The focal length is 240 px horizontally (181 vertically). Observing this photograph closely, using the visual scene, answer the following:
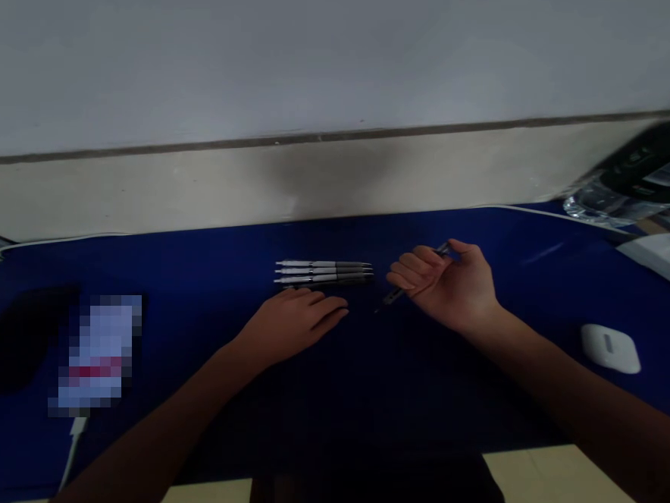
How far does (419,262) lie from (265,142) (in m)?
0.273

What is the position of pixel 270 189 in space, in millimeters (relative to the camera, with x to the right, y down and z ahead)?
(-109, -137, 379)

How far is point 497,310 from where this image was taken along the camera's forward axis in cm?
24.8

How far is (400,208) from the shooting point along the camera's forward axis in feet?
1.441

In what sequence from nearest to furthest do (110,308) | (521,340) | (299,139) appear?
1. (521,340)
2. (299,139)
3. (110,308)

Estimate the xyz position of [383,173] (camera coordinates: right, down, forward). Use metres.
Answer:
(0.077, -0.167, 0.382)

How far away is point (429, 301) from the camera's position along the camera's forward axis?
27.6 centimetres

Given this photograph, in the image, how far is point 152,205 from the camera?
1.192 feet

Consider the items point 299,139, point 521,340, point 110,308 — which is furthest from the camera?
point 110,308

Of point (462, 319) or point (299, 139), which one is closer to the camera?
point (462, 319)

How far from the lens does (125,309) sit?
32.9cm

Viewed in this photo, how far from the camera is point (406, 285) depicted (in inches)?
11.12

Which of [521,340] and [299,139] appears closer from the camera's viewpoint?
[521,340]

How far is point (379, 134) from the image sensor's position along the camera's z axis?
0.990 feet

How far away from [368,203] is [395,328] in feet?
0.867

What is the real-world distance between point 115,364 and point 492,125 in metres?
0.616

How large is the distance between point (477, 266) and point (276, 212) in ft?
1.034

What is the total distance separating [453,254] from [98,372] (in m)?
0.467

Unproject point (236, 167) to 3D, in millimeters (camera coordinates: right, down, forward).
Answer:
(-152, -170, 343)

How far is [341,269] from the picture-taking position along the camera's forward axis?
36.1cm

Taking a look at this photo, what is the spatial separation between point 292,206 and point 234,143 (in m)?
0.154

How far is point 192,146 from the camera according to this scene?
0.277m
